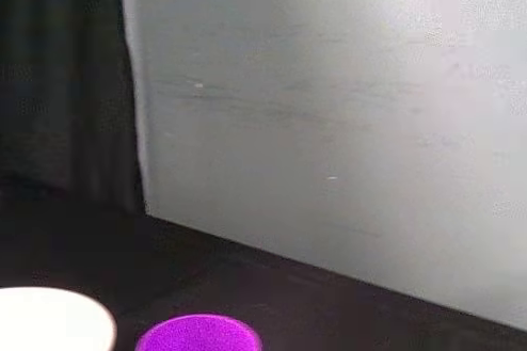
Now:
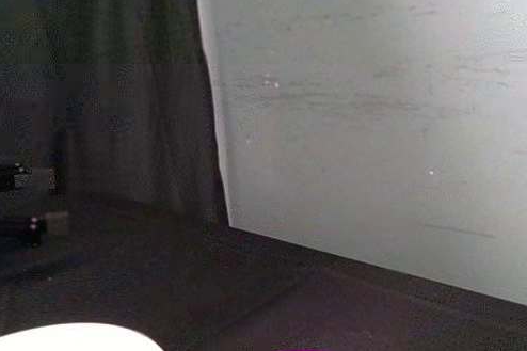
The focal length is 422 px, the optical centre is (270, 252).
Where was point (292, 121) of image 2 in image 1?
[212, 120]
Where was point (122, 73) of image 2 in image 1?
[41, 55]
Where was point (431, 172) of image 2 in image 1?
[331, 177]
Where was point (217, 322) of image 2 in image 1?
[137, 297]
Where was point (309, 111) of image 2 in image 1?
[228, 113]
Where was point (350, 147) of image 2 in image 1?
[263, 150]
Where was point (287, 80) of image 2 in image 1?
[209, 82]
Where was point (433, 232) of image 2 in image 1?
[331, 229]
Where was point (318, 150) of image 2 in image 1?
[235, 150]
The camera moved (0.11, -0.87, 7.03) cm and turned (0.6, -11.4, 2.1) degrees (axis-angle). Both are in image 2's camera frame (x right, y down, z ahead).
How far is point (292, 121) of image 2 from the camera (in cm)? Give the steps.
Same point in image 1: (212, 120)
Lens distortion: small
With the camera's turn undone = (212, 120) rotated by (-0.6, 11.4, -2.1) degrees = (292, 127)
Shift in y = 127 − 121 = 6 px, too small to triangulate
Estimated depth ≈ 82.2 cm
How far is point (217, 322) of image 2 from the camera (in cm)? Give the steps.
Same point in image 1: (137, 297)
Lens distortion: small
With the camera's turn undone = (137, 297) rotated by (-0.6, 11.4, -2.1) degrees = (227, 303)
Shift in y = 303 − 322 = -19 px
Pixels from centre = 303 − 252 = 51 px
Depth = (focal length × move down − pixels from centre × move ahead) ÷ shift = (422 × (-0.87) − 51 × 7.03) ÷ (-19) = (-367.14 − 358.53) ÷ (-19) = -725.67 ÷ (-19) = 38.2 cm
